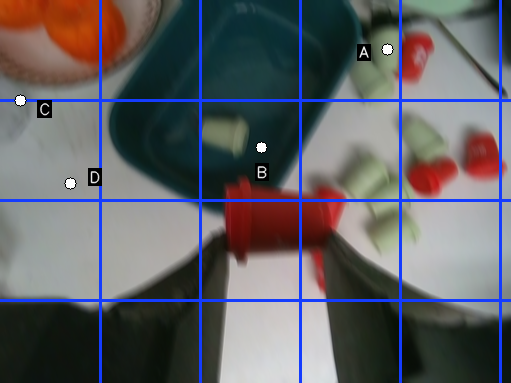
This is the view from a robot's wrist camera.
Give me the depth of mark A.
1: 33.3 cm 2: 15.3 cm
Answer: 1
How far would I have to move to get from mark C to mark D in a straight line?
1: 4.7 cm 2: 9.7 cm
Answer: 2
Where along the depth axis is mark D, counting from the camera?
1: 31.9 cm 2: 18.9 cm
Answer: 1
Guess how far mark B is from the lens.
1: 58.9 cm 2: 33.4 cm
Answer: 2
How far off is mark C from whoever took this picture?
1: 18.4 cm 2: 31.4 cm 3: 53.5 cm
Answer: 2
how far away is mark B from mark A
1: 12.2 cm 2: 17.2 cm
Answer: 2
